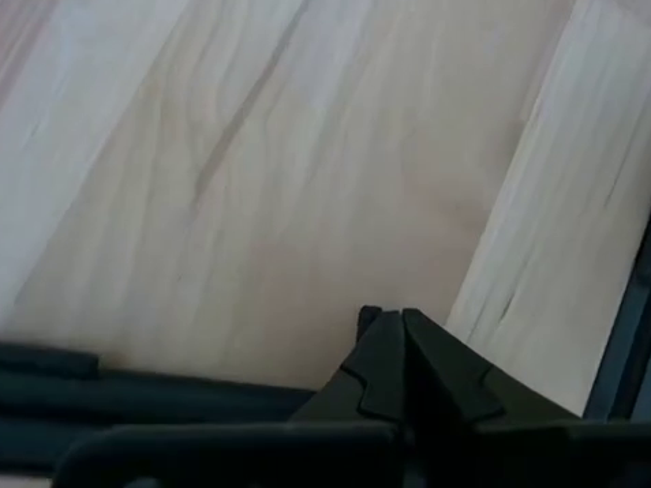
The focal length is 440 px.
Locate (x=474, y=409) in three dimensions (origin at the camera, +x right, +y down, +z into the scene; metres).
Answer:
(0.021, 0.023, 0.060)

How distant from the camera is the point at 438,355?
78 millimetres

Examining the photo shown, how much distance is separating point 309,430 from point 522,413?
0.119ft

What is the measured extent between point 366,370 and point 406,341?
0.016 meters

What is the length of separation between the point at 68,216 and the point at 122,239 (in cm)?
1.5

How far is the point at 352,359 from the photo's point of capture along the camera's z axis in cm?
7.7

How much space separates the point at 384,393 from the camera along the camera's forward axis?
6.5 centimetres

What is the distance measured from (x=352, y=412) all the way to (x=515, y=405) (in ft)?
0.074

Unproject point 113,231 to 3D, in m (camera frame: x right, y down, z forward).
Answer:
(-0.056, -0.003, 0.121)

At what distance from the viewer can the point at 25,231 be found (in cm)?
12.1

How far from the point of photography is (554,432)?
1.43 inches

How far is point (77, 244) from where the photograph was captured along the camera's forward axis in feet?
0.395

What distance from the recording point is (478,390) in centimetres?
6.4

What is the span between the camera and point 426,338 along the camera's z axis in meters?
0.086

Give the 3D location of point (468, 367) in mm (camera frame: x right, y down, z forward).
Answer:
(24, 21, 73)

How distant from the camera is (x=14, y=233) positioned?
12.1 centimetres

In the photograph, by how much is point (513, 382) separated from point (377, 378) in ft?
0.070
